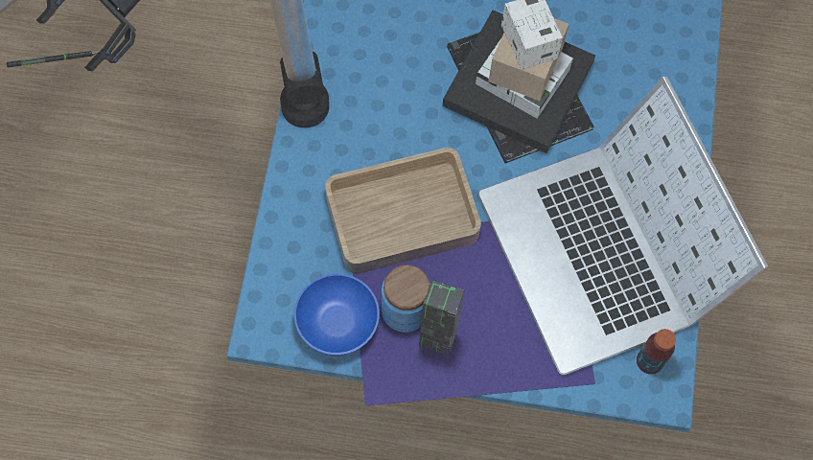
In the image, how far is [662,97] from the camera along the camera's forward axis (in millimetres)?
1967

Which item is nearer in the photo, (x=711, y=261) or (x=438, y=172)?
(x=711, y=261)

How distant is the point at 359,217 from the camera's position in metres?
2.075

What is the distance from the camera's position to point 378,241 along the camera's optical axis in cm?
206.0

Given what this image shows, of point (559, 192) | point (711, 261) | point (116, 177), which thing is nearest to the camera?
point (711, 261)

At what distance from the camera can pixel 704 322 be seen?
117.28 inches

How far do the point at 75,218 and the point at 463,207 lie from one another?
128.7 cm

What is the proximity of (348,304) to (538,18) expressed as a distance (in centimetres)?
52.5

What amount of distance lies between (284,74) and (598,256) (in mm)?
571

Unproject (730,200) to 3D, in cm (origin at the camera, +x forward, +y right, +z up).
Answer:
(188.6, 46.9, 4.2)

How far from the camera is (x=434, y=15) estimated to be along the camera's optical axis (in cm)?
222.3

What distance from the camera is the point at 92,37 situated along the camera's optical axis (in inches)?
126.79

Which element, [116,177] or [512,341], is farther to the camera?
[116,177]

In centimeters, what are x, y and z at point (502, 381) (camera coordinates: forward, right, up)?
(198.2, 14.7, -23.1)

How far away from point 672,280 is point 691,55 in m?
0.422

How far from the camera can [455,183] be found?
2101mm

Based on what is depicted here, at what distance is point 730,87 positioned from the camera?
3209mm
